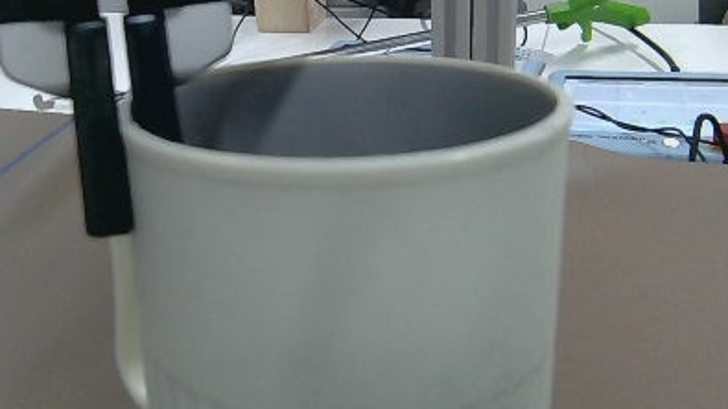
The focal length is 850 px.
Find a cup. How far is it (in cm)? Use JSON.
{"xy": [345, 286], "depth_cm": 12.8}
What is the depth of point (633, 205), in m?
0.610
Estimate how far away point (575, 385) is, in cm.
44.8
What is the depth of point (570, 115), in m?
0.143
